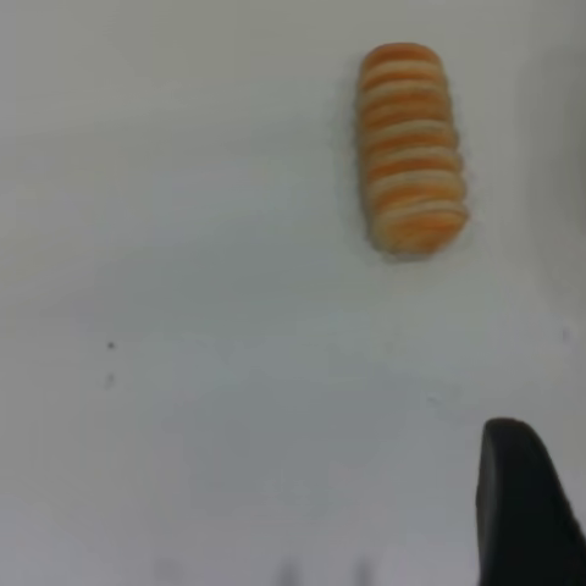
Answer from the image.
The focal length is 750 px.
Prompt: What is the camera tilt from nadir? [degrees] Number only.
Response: 22

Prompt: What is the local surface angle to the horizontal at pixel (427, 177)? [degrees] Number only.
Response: 3

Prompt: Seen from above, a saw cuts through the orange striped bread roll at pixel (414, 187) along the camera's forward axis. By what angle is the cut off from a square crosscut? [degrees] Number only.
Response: 87

